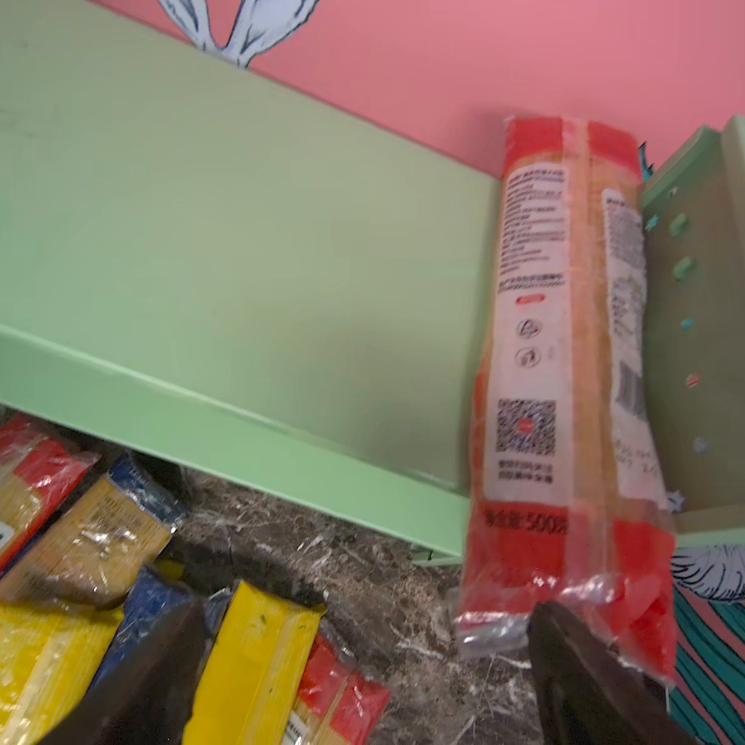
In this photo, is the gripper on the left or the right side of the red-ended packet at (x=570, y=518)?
left

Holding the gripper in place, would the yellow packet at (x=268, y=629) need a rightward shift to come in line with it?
yes

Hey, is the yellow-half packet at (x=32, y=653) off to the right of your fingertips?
no

